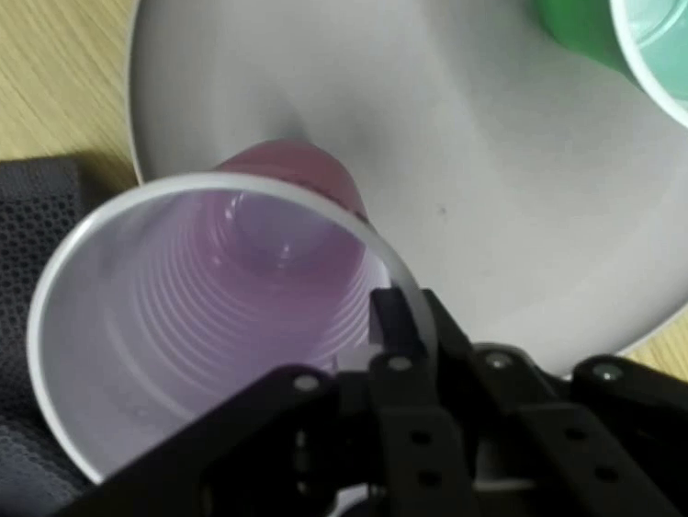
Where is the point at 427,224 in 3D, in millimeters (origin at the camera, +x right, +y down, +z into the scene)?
(36, -15, 300)

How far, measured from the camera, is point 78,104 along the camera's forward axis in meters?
0.291

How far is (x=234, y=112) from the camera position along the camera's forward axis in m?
0.284

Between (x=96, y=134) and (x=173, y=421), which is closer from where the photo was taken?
(x=173, y=421)

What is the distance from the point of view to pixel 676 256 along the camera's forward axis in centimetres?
29.9

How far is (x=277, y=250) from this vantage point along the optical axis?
0.880 feet

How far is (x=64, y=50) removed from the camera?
0.283 meters

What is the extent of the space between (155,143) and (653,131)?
20.6cm

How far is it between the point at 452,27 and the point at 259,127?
0.287 ft

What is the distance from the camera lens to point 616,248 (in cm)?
30.0

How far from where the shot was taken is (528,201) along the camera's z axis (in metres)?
0.296

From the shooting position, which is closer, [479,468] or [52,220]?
[479,468]

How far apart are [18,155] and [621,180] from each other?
26.4 cm

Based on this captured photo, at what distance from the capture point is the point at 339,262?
0.265 meters

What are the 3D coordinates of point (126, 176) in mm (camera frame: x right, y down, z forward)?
(-99, -38, 300)

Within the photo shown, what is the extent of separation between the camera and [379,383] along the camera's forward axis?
0.406ft

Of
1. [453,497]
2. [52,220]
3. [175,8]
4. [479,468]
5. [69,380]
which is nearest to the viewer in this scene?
[453,497]

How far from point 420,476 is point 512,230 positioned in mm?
221

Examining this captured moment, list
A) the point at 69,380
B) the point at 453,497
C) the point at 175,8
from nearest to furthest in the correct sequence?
the point at 453,497 → the point at 69,380 → the point at 175,8

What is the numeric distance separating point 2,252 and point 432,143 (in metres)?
0.194

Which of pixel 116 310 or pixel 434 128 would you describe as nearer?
pixel 116 310

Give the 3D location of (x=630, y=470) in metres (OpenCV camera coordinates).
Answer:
(0.039, 0.029, 0.095)

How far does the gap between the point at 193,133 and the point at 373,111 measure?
77 millimetres
